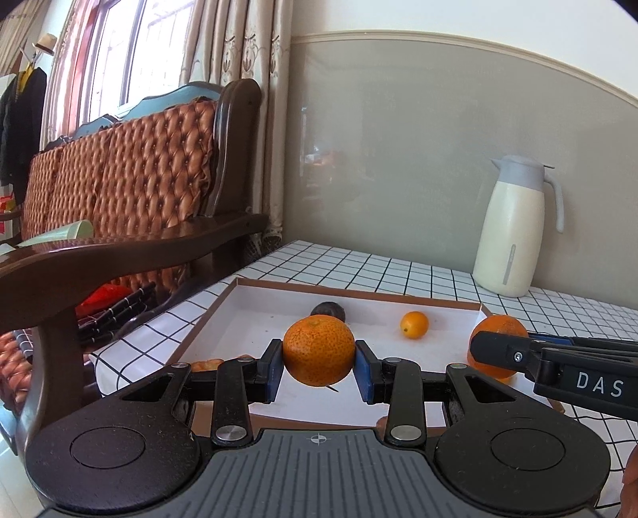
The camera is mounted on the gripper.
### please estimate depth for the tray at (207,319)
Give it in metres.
0.288 metres

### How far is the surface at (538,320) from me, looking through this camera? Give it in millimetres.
415 millimetres

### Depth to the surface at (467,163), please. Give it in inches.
22.7 inches

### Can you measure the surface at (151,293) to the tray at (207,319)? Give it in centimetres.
40.8 centimetres

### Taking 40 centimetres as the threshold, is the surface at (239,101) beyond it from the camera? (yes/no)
yes

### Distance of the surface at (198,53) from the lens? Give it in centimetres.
61.4 centimetres

